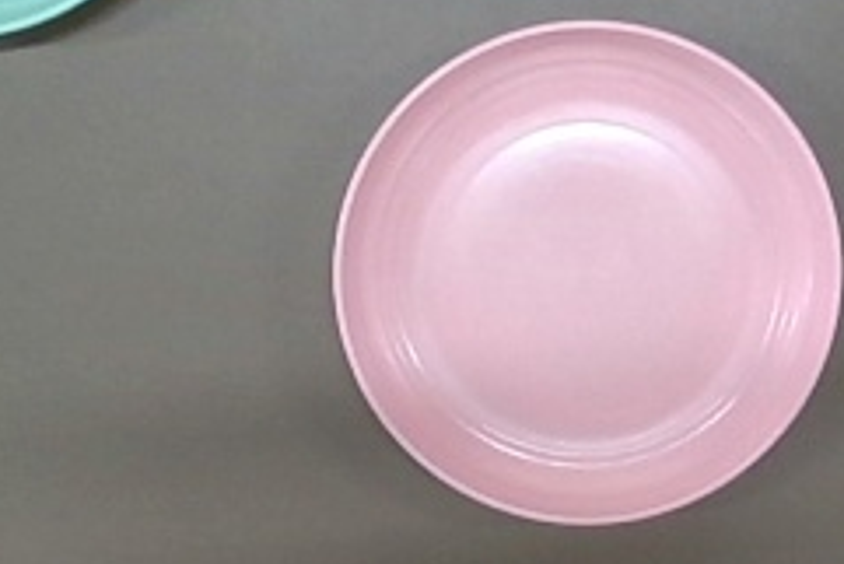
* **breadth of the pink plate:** 198mm.
